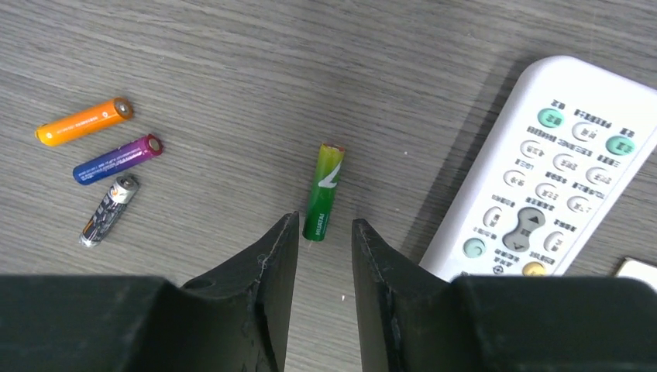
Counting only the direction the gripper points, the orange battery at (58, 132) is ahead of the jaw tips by 3.0 cm.
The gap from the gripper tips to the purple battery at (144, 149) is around 8.5 cm.
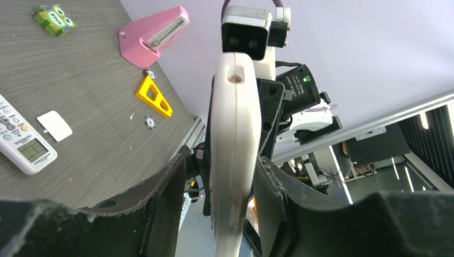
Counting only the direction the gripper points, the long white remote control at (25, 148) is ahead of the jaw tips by 10.4 cm.
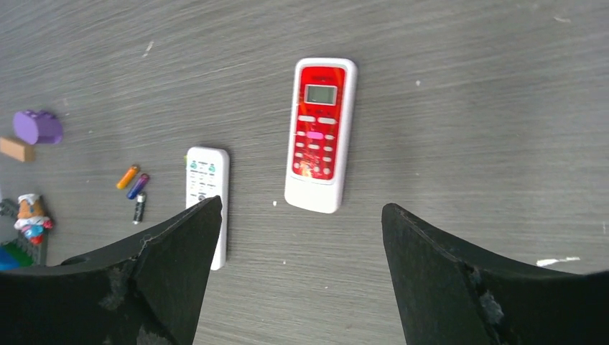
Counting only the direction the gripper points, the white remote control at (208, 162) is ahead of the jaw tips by 13.0 cm.
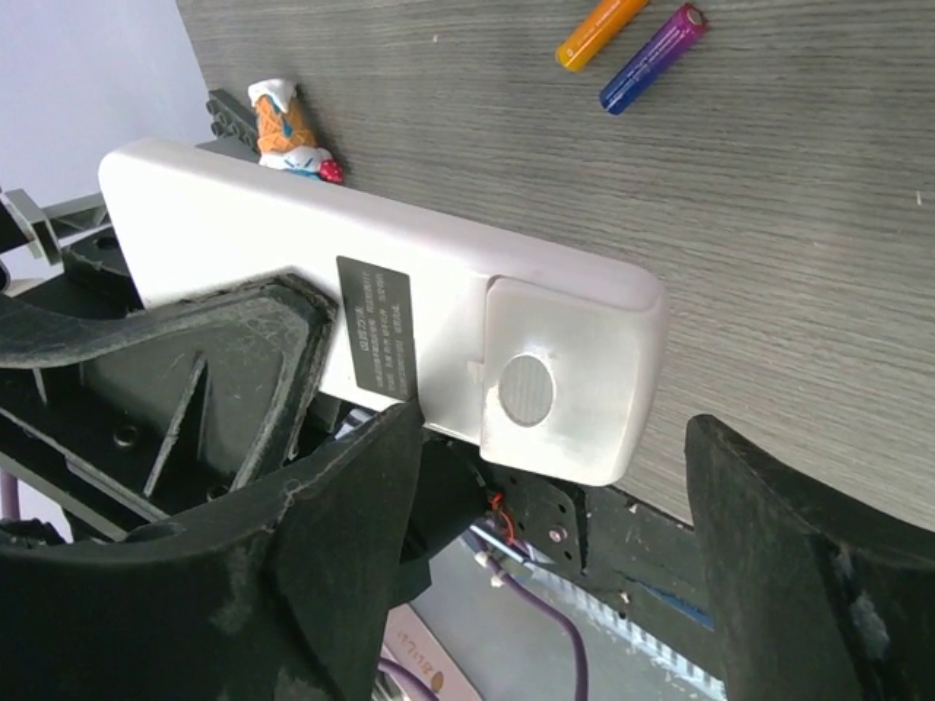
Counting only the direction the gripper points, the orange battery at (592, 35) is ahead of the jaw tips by 13.1 cm.
